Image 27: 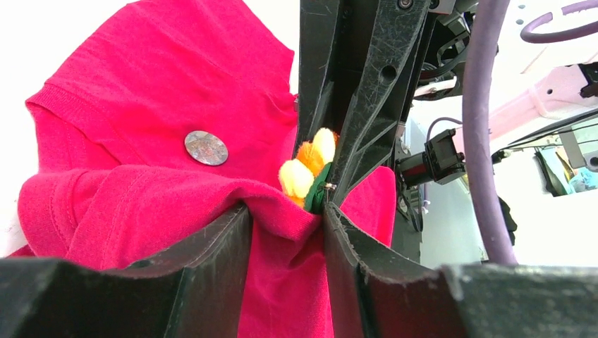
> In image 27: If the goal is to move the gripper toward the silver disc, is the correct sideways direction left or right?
Left
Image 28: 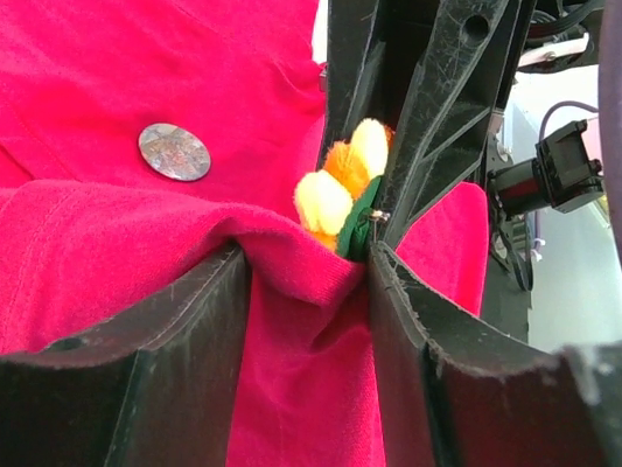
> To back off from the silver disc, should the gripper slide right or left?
Right
